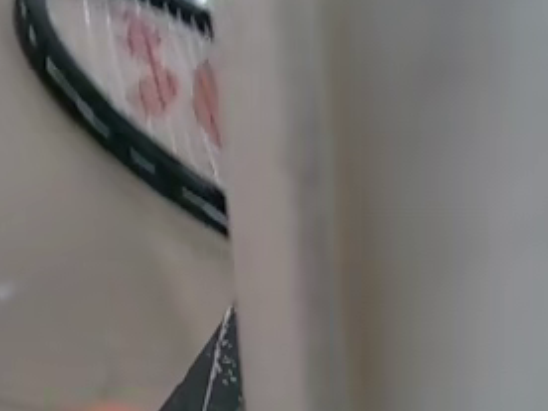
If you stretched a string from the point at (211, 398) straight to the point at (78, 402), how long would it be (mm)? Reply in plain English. The point at (78, 402) lies at a distance from the point at (211, 398) of about 238 mm.
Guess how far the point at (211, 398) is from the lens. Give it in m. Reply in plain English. The point at (211, 398) sits 0.070 m from the camera.
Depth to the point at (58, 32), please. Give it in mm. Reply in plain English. The point at (58, 32) is at a depth of 515 mm.
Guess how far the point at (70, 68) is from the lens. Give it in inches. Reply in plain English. Relative to the camera, the point at (70, 68) sits at a depth of 18.4 in.
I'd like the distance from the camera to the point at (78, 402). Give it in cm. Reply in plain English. The camera sees the point at (78, 402) at a depth of 29.2 cm.
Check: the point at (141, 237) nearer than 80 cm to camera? yes
